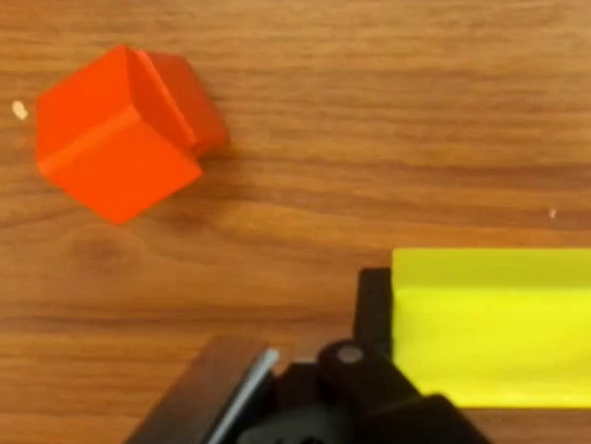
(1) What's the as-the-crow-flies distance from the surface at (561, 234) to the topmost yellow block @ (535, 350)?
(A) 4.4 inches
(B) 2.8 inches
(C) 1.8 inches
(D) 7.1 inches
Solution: B
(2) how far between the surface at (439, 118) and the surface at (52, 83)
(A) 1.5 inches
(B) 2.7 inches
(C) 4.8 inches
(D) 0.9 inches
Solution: C
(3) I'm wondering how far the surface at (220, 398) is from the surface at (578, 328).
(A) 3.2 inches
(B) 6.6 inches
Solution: A
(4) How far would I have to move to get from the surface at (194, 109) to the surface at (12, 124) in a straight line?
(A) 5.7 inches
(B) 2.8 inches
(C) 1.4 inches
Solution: B
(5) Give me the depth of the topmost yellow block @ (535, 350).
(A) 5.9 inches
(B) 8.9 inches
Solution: A
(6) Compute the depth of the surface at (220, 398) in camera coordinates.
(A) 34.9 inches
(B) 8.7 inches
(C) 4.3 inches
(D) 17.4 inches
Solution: C
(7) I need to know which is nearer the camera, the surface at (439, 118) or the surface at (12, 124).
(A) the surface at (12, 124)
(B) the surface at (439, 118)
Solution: B
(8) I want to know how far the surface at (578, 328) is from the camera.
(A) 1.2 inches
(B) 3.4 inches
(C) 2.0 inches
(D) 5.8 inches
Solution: D
